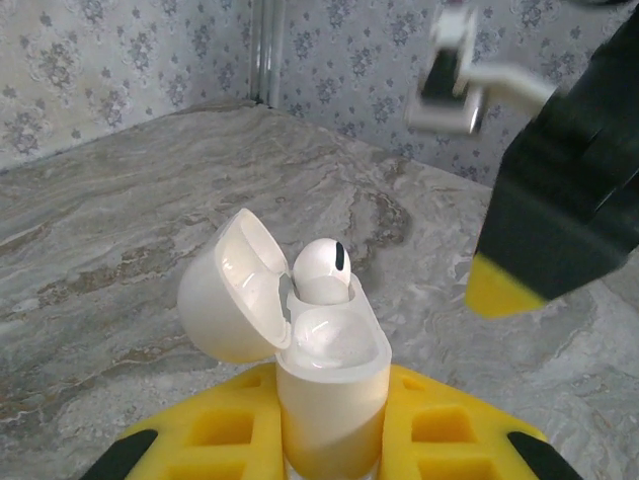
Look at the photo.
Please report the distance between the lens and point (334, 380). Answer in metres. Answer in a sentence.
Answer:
The distance from the camera to point (334, 380) comes out to 0.064 meters.
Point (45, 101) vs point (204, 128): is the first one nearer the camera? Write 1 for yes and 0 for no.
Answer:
1
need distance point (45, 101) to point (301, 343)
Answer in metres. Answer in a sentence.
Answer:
A straight line from point (45, 101) to point (301, 343) would be 0.531 meters long.
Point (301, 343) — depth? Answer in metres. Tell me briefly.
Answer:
The distance from the camera to point (301, 343) is 0.072 meters.
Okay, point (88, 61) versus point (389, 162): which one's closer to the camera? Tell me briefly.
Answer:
Depth-wise, of point (88, 61) and point (389, 162), the nearer is point (88, 61).
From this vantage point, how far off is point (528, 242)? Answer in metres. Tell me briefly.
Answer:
From the lens, point (528, 242) is about 0.166 meters away.
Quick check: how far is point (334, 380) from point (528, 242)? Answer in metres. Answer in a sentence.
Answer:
The segment joining point (334, 380) and point (528, 242) has a length of 0.136 meters.
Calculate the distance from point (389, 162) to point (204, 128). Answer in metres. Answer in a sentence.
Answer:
Taking depth into account, point (389, 162) and point (204, 128) are 0.286 meters apart.
